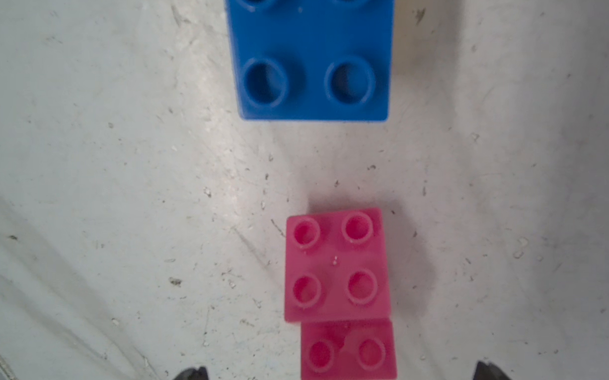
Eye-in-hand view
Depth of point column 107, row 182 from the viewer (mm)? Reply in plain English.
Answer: The depth is 131 mm.
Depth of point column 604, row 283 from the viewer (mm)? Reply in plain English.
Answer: The depth is 116 mm.
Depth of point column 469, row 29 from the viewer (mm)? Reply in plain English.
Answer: The depth is 91 mm.
